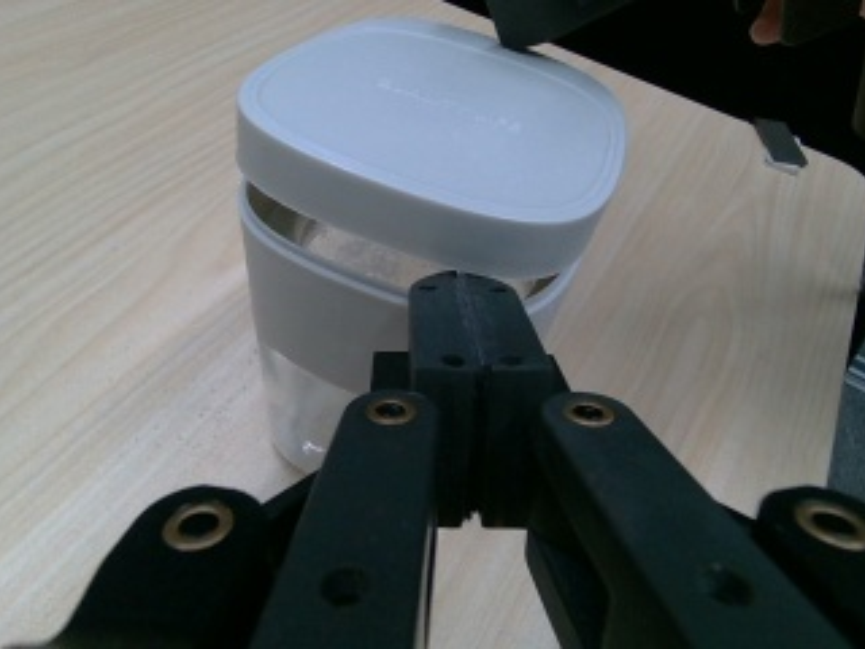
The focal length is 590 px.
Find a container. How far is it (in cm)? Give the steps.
Pixel: (433, 141)
Opposite edges: (247, 258), (603, 205)
Size in pixels = √((603 − 247)² + (258 − 205)²) = 360 px
True size ≈ 8.0 cm
Depth = focal length × true size / size in pixels = 590 × 8.0 / 360 = 13.1 cm
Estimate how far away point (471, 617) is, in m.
0.172
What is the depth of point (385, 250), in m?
0.119
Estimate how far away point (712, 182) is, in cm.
33.0
